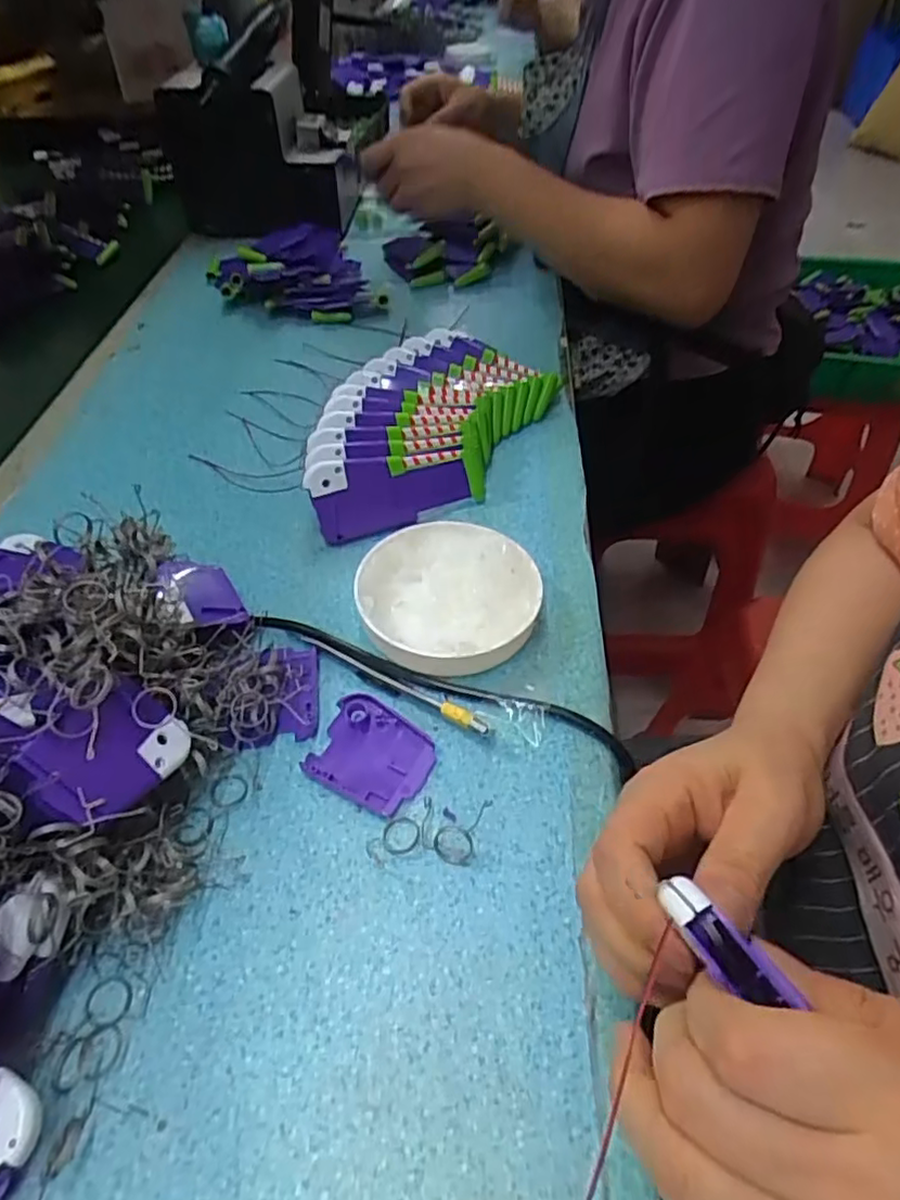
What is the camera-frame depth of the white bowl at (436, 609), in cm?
39.7
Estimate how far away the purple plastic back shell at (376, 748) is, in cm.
34.4
